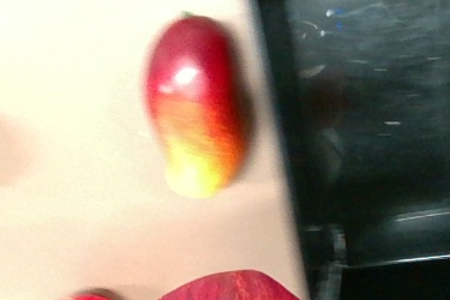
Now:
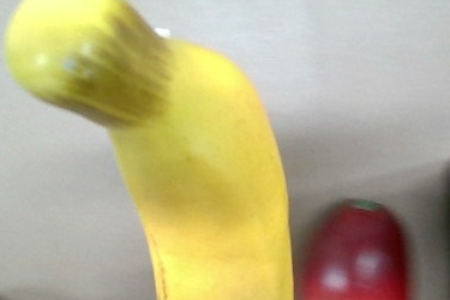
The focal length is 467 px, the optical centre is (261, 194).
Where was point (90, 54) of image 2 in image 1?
out of view
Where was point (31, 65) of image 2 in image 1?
out of view
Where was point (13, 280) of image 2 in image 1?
out of view
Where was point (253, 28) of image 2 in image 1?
out of view
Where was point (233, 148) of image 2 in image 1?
out of view
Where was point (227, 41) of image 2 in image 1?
out of view
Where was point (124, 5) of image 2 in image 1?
out of view
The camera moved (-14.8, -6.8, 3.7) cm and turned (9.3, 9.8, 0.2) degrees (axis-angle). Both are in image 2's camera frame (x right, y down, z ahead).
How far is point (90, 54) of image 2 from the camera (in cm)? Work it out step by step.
Same point in image 1: out of view, so can't triangulate
Depth by eye ~ 7.5 cm
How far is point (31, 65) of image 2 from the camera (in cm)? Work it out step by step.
Same point in image 1: out of view, so can't triangulate
Depth by eye ~ 7.5 cm
